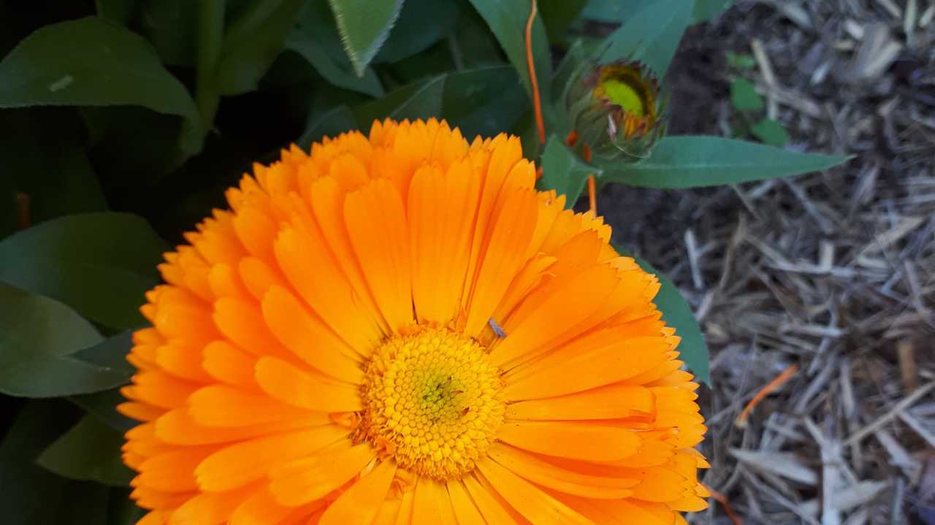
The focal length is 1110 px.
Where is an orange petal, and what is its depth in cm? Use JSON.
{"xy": [262, 457], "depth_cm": 13.2}
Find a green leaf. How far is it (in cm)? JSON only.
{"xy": [714, 163], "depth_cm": 16.9}
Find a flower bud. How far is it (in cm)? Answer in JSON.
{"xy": [617, 110], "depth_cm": 15.7}
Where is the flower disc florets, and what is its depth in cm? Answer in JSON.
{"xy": [432, 401], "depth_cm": 15.6}
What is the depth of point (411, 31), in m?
0.186
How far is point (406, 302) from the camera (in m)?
0.156
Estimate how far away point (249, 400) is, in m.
0.132
